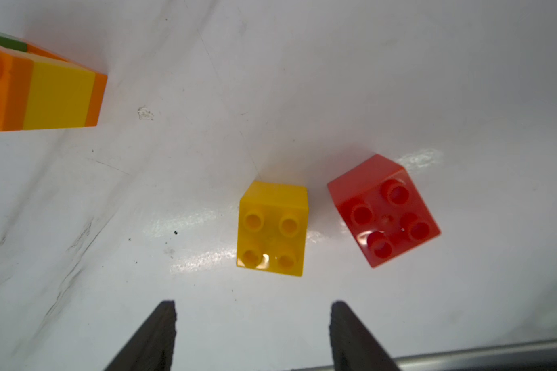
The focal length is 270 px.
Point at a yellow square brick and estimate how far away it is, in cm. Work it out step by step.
Location: (272, 229)
Opposite edges: (238, 225), (306, 231)
Apparent size = √((306 - 238)² + (231 - 225)²) = 68 px
Physical size ≈ 3.1 cm
Depth = focal length × physical size / apparent size = 270 × 3.1 / 68 = 12.3 cm
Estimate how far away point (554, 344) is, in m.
0.15
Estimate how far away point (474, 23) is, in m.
0.13
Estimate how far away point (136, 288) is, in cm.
18.9
